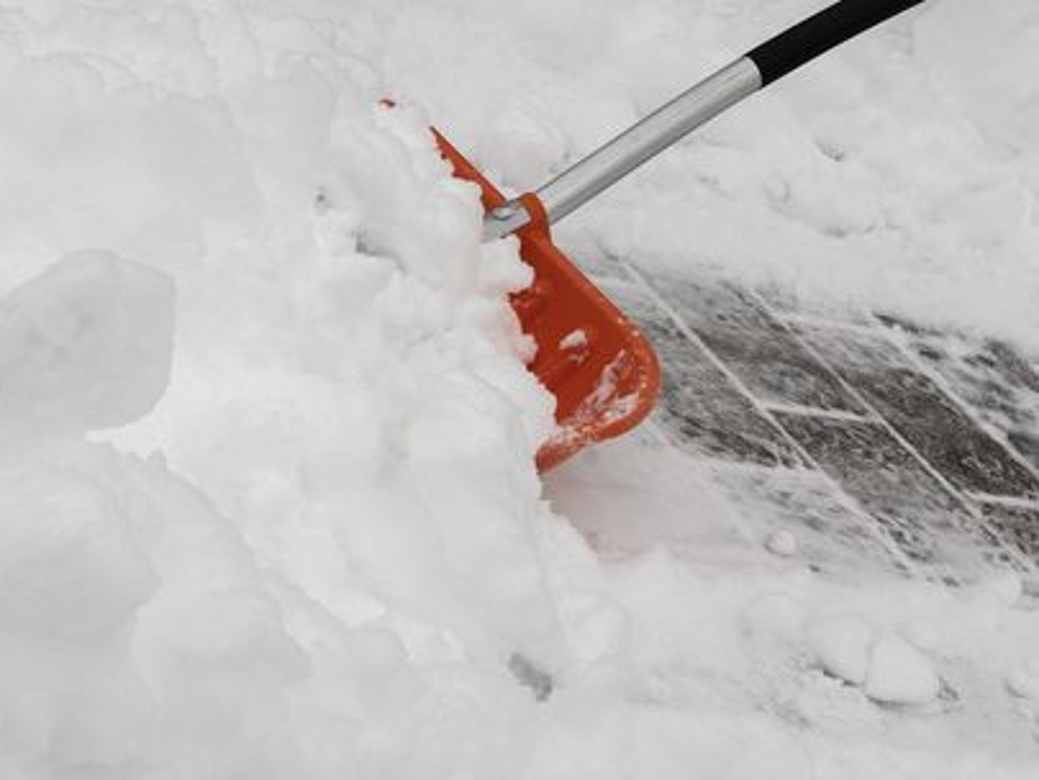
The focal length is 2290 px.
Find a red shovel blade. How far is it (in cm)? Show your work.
Location: (573, 337)
Edge pixels: (437, 132), (619, 434)
Size in pixels = √((619 - 437)² + (434 - 132)²) = 353 px
Actual size ≈ 39.0 cm
Depth = focal length · actual size / size in pixels = 2290 · 39.0 / 353 = 253.0 cm
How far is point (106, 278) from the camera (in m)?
1.807
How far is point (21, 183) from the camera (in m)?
2.163
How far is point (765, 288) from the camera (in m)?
3.202
